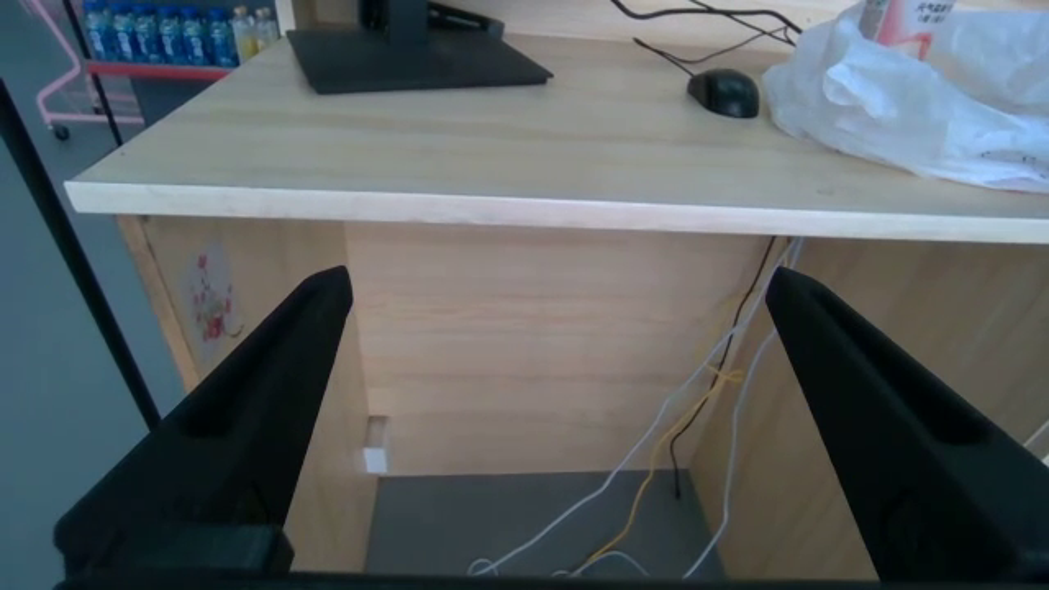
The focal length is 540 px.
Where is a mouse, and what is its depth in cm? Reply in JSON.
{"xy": [726, 94], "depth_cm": 49.1}
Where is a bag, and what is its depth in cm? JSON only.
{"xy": [920, 99], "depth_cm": 35.8}
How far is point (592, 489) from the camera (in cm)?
121.6
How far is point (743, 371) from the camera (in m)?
1.039
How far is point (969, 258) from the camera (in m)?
0.600
